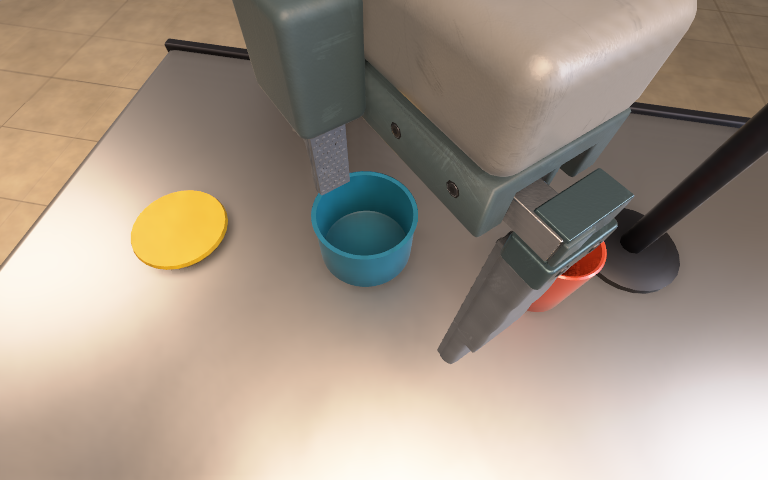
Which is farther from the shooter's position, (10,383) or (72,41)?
(72,41)

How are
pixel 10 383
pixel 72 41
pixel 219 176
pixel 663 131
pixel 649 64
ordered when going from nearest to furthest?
pixel 649 64 < pixel 10 383 < pixel 219 176 < pixel 663 131 < pixel 72 41

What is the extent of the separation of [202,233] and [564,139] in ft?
1.52

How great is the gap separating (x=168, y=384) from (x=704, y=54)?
2.86 metres

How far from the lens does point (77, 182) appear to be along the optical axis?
0.51m

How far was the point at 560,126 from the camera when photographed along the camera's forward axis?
71mm

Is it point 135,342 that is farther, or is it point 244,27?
point 135,342

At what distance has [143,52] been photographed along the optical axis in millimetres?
1970

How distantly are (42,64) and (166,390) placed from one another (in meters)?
2.38

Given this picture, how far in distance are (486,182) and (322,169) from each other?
0.18 metres

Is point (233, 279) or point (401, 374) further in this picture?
point (233, 279)

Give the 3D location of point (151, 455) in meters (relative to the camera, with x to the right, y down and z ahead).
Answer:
(-0.216, 0.200, 0.349)

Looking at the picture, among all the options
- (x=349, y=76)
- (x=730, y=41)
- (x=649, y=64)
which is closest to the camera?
(x=649, y=64)

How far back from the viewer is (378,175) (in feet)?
1.41

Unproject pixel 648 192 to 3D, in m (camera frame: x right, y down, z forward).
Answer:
(0.366, -0.066, 0.521)

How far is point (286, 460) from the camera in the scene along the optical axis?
35.0cm

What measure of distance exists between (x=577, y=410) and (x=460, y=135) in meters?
0.40

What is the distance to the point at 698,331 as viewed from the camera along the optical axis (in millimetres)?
422

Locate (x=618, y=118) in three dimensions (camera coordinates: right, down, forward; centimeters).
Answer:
(5.7, -3.0, 9.2)

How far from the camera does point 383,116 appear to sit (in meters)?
0.10

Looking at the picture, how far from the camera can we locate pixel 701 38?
2.15 metres

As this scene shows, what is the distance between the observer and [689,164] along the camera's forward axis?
550 millimetres

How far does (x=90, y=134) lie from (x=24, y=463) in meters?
1.77
